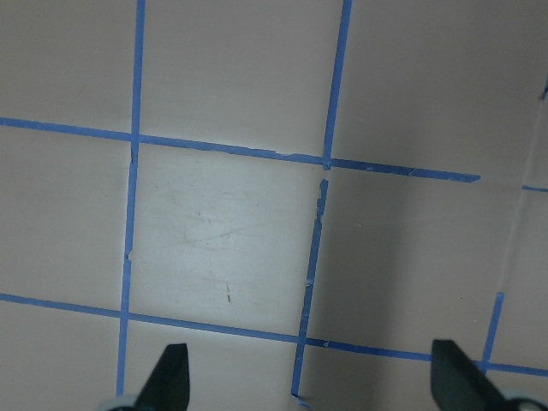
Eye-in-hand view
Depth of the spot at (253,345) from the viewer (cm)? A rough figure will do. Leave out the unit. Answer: 53
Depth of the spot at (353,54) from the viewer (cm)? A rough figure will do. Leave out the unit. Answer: 46
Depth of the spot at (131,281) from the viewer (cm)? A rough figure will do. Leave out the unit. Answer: 53
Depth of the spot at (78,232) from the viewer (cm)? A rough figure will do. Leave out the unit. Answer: 52
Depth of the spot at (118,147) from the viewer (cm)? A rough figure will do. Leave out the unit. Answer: 50
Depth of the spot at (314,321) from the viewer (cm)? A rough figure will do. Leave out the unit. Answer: 52
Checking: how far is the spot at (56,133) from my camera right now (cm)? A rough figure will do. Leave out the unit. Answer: 50
